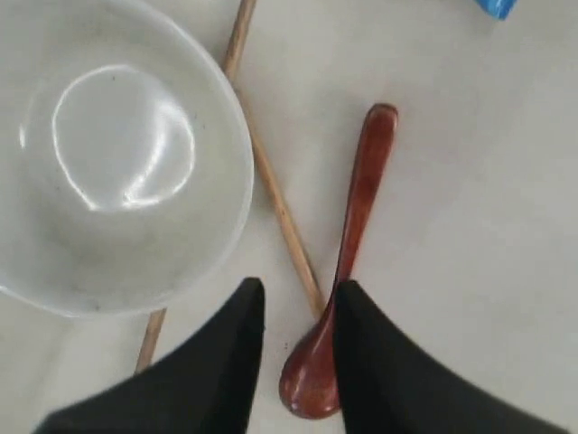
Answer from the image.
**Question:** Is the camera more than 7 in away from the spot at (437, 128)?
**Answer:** yes

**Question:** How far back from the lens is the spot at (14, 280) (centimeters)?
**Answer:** 18.4 cm

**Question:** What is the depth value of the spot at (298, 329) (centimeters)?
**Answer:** 24.3 cm

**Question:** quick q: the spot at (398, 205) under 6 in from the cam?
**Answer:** no

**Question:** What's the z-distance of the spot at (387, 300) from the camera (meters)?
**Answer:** 0.236 m

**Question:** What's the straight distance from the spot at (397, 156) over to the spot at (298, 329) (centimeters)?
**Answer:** 10.7 cm

